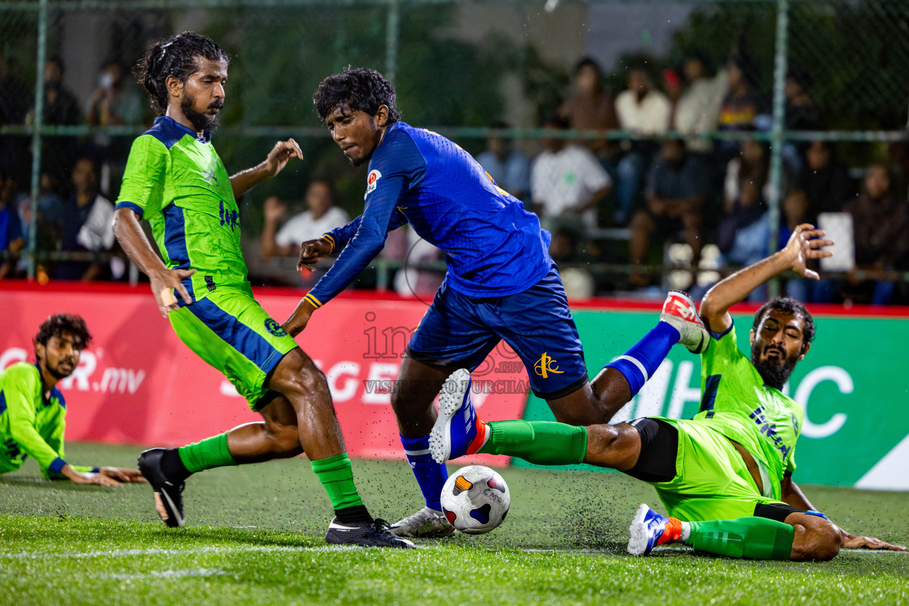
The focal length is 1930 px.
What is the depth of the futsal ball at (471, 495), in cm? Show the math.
Endpoints: (440, 500), (510, 500)
Physical span ≈ 30.3 cm
Apparent span = 510 − 440 = 70 px
Distance = focal length × physical span ÷ apparent span = 1930 × 30.3 ÷ 70 = 835.4 cm
